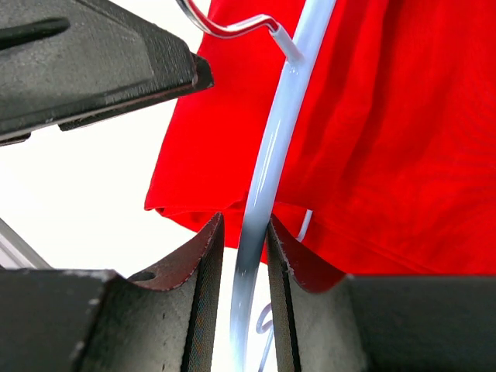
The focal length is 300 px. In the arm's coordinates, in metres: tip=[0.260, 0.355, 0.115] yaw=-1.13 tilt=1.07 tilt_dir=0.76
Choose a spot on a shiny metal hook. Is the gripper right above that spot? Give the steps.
Shiny metal hook: pixel (291, 49)
Where the gripper would land: (297, 221)
Offset right in the image ≈ 0.038 m
Offset up in the image ≈ 0.063 m
Image right, in the arm's axes = (cos(yaw), sin(yaw)) = (cos(-1.13), sin(-1.13)) = (0.427, -0.904)
Image up, in the arm's axes = (-sin(yaw), cos(yaw)) = (0.904, 0.427)
Move = offset right · image right + offset up · image up = 0.038 · (0.427, -0.904) + 0.063 · (0.904, 0.427) = (0.073, -0.007) m
Goal = tip + move = (0.260, 0.355) + (0.073, -0.007) = (0.333, 0.348) m
Length of the move = √(0.073² + (-0.007)²) = 0.073 m
Lined up (within 0.02 m)? 0.073 ≥ 0.02, so no
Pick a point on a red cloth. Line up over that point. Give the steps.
Red cloth: pixel (391, 160)
Where the gripper would land: (297, 221)
Offset right in the image ≈ 0.062 m
Offset up in the image ≈ 0.038 m
Image right, in the arm's axes = (cos(yaw), sin(yaw)) = (cos(-1.13), sin(-1.13)) = (0.427, -0.904)
Image up, in the arm's axes = (-sin(yaw), cos(yaw)) = (0.904, 0.427)
Move = offset right · image right + offset up · image up = 0.062 · (0.427, -0.904) + 0.038 · (0.904, 0.427) = (0.061, -0.040) m
Goal = tip + move = (0.260, 0.355) + (0.061, -0.040) = (0.321, 0.315) m
Length of the move = √(0.061² + (-0.040)²) = 0.073 m
Already lined up (within 0.02 m)? 0.073 ≥ 0.02, so no
